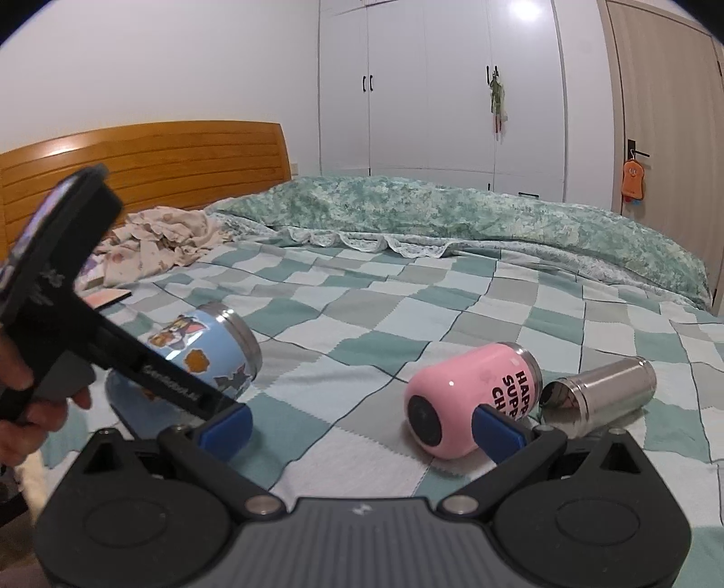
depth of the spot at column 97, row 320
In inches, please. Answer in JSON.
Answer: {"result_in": 5.5}
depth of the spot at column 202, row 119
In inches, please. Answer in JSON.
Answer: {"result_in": 55.8}
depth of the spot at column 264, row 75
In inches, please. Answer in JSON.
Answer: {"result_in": 64.8}
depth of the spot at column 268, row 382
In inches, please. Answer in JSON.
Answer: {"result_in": 14.8}
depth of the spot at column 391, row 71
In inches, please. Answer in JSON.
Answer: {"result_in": 69.3}
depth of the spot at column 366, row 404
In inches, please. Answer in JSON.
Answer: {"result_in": 13.4}
